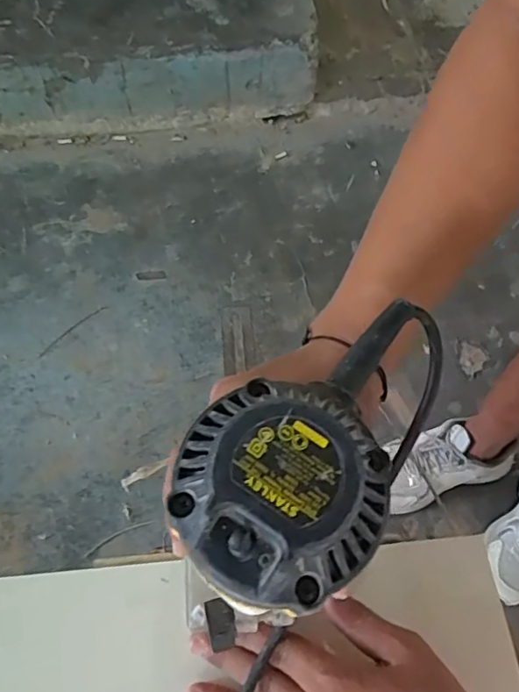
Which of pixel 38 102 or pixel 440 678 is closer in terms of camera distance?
pixel 440 678

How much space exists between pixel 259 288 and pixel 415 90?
70.8cm

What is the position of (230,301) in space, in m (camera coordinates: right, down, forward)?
(-0.056, -0.088, 1.041)

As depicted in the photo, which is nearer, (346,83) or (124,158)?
(124,158)

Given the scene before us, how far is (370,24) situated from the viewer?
1402mm

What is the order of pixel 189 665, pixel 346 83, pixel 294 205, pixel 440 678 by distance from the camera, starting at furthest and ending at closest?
pixel 346 83 → pixel 294 205 → pixel 189 665 → pixel 440 678

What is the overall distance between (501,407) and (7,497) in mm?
745

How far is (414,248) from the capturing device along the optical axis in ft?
0.97

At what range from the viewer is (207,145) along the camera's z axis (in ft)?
4.18

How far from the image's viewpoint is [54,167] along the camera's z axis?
3.792ft

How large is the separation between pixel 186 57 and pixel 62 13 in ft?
0.86

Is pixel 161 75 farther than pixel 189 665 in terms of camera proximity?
Yes

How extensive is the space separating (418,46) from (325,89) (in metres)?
0.34

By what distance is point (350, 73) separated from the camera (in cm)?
133.1

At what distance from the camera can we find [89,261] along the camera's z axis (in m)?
1.06

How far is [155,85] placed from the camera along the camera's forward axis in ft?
3.69

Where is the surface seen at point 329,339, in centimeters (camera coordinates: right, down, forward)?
(3.9, -0.4, 30.5)

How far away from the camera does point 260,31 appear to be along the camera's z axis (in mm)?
1088

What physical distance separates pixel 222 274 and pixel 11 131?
56.7 cm

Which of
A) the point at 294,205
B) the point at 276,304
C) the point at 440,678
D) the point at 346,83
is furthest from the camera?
the point at 346,83

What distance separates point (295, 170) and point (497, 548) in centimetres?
84.5

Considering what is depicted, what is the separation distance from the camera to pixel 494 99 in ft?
0.95

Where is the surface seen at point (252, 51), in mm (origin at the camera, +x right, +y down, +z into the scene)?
(-14, -617, 1116)
